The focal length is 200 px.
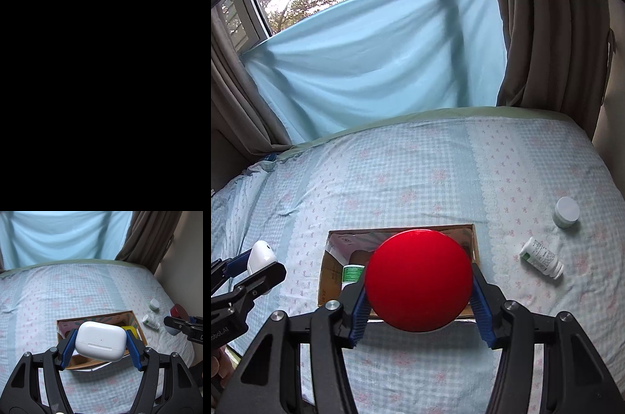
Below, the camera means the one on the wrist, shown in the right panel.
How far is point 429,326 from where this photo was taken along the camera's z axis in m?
0.068

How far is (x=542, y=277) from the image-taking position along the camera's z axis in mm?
344

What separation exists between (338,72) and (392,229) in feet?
2.848

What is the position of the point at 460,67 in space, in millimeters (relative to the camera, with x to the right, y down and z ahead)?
(193, -653, 725)

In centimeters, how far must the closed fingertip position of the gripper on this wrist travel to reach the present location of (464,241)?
28.9

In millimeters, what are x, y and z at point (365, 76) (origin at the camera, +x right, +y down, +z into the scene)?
(-253, -637, 772)

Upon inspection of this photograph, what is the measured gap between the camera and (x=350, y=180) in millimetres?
614

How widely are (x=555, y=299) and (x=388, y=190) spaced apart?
1.692 feet

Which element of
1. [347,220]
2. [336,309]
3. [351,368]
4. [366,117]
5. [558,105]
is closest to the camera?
[336,309]

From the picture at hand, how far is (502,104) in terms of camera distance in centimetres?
72.4

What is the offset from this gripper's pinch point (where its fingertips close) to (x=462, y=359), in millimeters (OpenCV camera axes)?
(84, 256, 166)

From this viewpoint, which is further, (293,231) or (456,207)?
(293,231)

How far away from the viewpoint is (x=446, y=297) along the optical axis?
0.072 m

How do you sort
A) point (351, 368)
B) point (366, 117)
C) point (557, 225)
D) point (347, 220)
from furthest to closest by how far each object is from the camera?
point (366, 117) > point (347, 220) > point (557, 225) > point (351, 368)

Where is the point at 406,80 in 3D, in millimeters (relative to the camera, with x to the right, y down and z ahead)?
(-57, -610, 798)

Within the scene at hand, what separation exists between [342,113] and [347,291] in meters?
1.113

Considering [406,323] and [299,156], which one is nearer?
[406,323]

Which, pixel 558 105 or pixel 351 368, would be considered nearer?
pixel 351 368

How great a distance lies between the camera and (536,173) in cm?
47.6

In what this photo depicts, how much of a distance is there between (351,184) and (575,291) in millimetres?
696

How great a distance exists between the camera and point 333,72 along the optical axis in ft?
2.406

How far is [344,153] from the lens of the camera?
0.702 meters

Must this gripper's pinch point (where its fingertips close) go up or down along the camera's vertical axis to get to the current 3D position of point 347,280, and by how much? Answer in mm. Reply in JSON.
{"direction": "down", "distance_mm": 106}

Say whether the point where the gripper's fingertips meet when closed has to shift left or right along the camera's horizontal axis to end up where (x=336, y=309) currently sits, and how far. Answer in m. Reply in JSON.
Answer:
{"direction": "left", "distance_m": 0.035}

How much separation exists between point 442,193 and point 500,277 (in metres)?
0.257

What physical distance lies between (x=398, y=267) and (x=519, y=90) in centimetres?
85.0

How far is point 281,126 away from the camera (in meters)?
0.927
